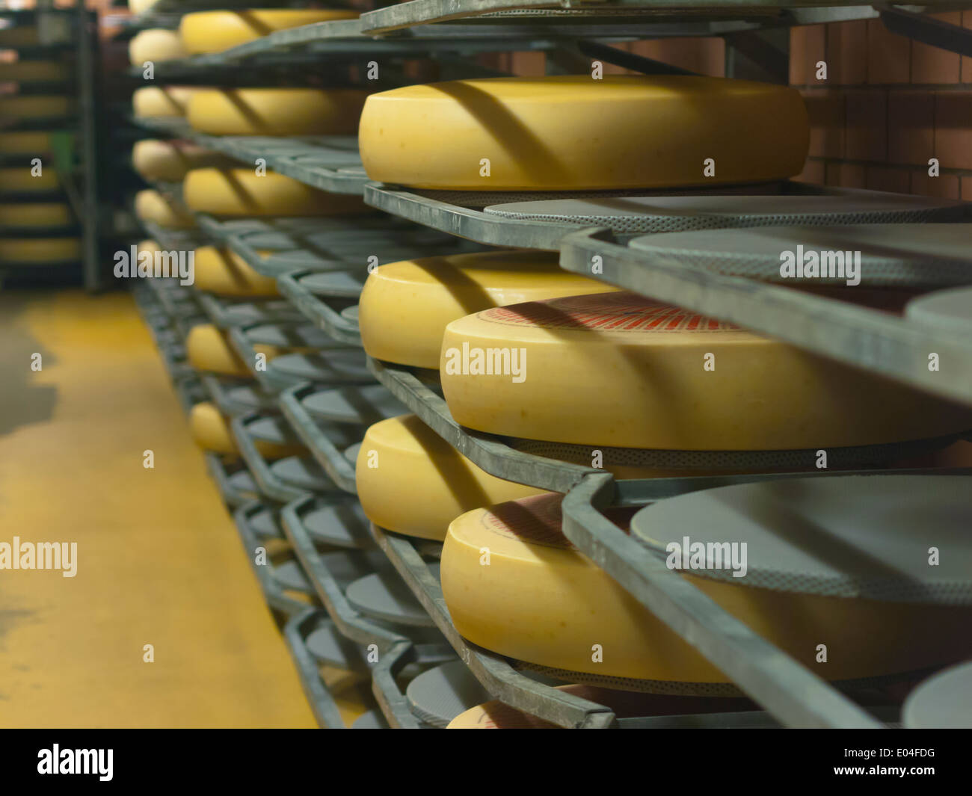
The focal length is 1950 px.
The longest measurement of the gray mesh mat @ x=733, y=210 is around 0.32 m.
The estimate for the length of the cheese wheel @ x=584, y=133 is 0.33 m.
